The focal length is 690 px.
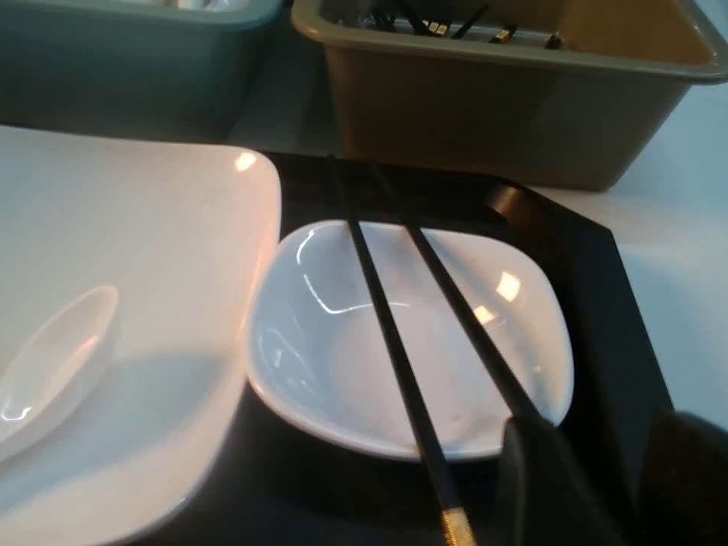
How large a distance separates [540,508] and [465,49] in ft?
0.978

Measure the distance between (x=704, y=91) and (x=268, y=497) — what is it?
486 mm

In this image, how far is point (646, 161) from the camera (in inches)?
18.23

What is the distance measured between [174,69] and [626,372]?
275mm

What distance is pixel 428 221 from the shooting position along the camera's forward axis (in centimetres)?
38.4

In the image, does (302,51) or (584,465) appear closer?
(584,465)

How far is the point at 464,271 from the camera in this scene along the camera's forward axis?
311 millimetres

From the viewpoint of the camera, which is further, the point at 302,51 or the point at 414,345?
the point at 302,51

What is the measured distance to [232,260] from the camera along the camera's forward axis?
0.320 meters

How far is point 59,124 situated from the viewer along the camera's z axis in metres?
0.417

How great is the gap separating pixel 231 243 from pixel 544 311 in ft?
0.485

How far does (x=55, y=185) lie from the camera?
1.177 feet

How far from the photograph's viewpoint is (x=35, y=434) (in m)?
0.236

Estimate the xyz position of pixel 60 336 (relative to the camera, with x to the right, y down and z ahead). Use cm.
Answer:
(-11.6, 2.4, 26.1)

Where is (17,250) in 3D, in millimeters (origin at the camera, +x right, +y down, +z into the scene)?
(-164, -11, 324)

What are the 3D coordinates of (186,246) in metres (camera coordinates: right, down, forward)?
(-0.086, -0.013, 0.332)

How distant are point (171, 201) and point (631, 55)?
322mm

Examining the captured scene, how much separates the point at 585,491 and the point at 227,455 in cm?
19.1

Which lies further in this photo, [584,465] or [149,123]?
[149,123]

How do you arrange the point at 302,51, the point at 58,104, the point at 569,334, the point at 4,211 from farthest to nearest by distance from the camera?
the point at 302,51 > the point at 58,104 > the point at 4,211 > the point at 569,334

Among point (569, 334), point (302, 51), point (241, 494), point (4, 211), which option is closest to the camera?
point (241, 494)

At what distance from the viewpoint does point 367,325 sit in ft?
1.008

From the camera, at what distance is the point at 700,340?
33.8 centimetres
